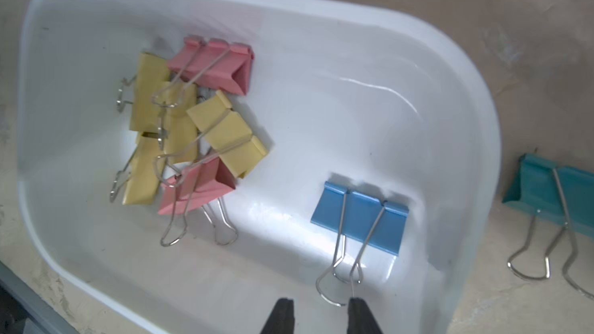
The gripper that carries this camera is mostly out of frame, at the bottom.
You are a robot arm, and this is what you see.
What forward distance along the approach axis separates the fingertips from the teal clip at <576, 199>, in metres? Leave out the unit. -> 0.044
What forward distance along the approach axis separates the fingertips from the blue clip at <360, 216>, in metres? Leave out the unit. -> 0.067
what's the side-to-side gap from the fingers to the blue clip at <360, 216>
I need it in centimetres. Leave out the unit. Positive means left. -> -2.3
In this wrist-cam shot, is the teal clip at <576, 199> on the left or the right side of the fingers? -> right
